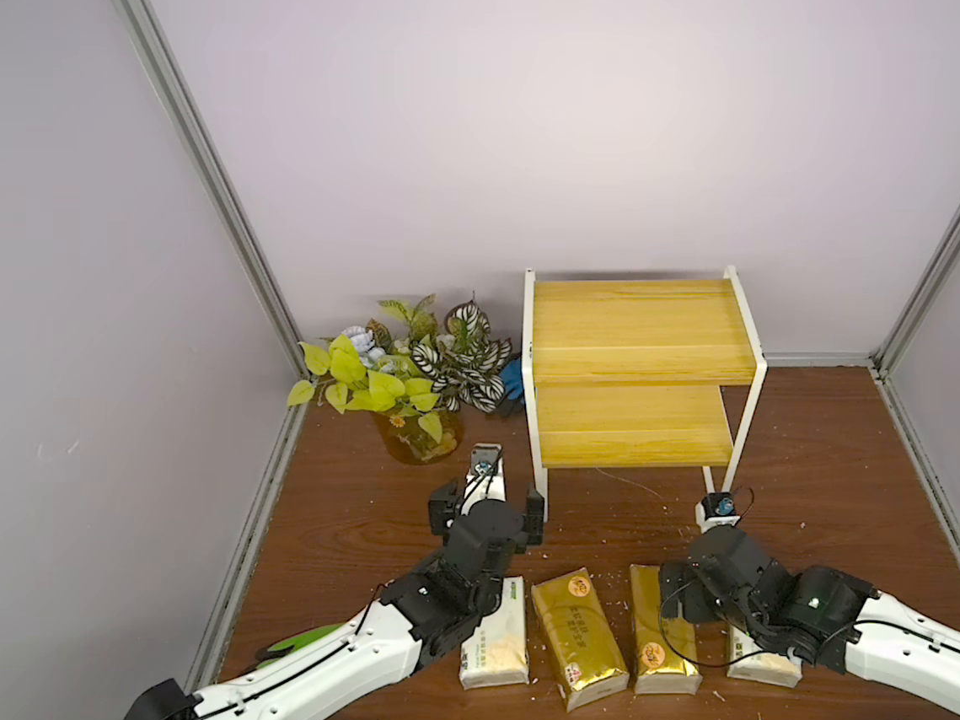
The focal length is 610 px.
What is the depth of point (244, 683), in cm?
46.8
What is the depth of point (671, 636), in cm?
80.6
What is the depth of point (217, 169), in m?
0.94
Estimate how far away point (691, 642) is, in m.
0.81
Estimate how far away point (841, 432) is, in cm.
113.6
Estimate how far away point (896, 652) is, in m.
0.49
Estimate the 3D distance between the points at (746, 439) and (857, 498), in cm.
38.2
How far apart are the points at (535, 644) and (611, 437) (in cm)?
31.7
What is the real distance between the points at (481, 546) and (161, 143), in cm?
78.7
